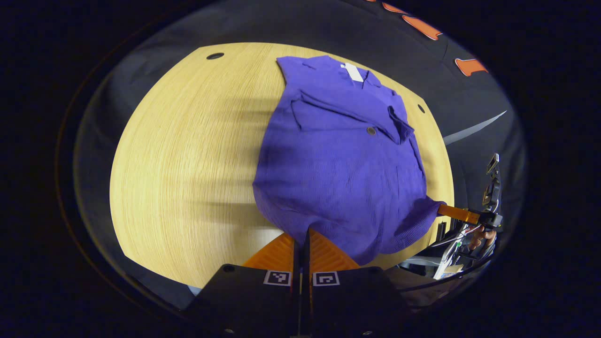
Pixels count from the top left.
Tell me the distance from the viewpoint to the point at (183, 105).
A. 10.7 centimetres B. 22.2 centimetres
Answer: B
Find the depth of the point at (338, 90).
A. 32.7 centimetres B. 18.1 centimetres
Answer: A
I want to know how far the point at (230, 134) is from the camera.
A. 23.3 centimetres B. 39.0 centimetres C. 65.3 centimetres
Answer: A
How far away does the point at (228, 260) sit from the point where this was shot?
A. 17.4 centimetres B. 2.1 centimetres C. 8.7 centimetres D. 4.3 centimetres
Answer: A
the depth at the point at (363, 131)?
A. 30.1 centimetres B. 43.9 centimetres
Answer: A
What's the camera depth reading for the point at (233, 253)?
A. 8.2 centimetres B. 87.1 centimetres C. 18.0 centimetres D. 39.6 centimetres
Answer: C
